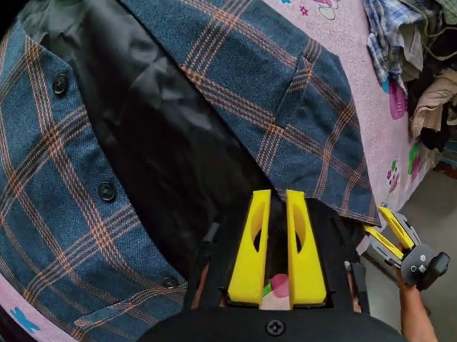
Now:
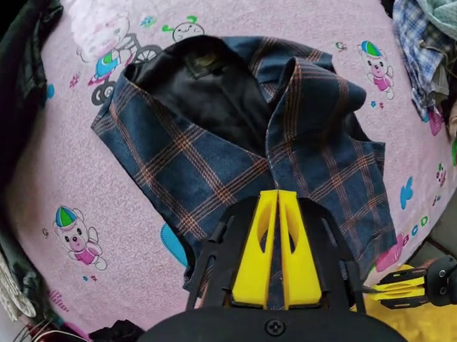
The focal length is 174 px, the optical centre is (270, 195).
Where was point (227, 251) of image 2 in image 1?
on the gripper
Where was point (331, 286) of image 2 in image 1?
on the gripper
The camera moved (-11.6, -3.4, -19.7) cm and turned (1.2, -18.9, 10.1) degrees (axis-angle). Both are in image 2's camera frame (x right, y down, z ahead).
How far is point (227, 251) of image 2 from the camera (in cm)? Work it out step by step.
Match in image 1: it moves with the camera, so can't triangulate
Depth ~ 7.8 cm
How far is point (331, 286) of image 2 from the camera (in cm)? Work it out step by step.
Match in image 1: it moves with the camera, so can't triangulate
Depth ~ 6.4 cm
